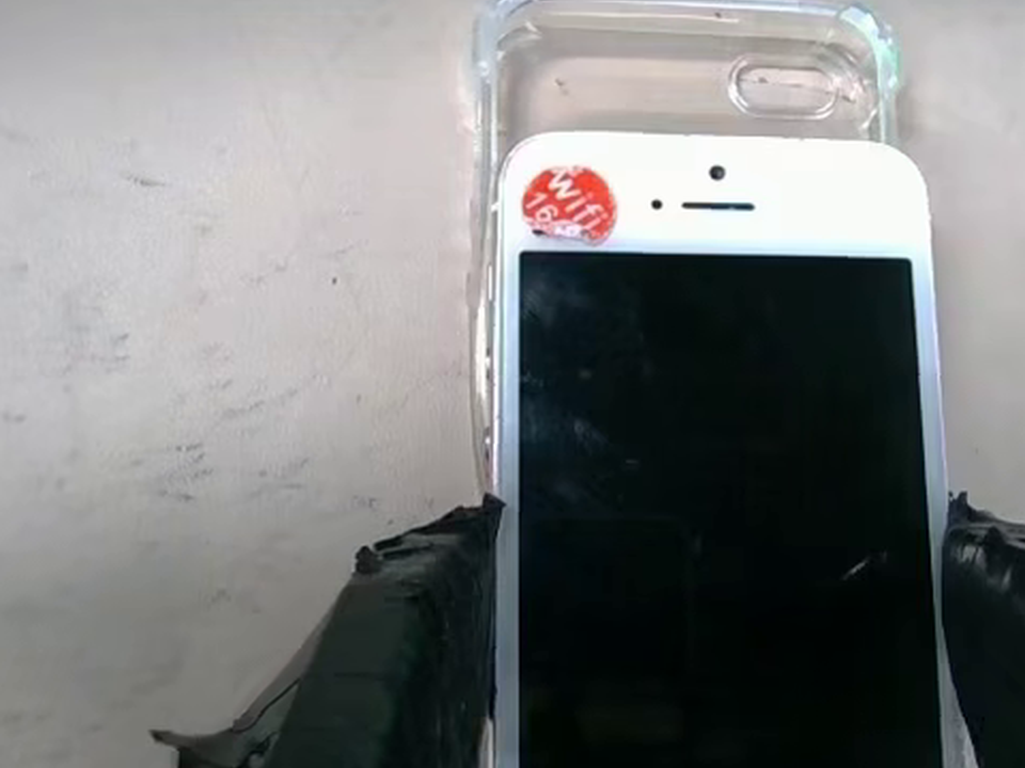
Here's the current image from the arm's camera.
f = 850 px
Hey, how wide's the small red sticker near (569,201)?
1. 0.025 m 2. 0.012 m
2.
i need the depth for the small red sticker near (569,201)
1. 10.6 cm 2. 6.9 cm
1.
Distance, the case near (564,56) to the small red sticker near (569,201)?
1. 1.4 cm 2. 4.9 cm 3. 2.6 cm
3.
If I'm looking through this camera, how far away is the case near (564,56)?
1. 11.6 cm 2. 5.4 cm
1.
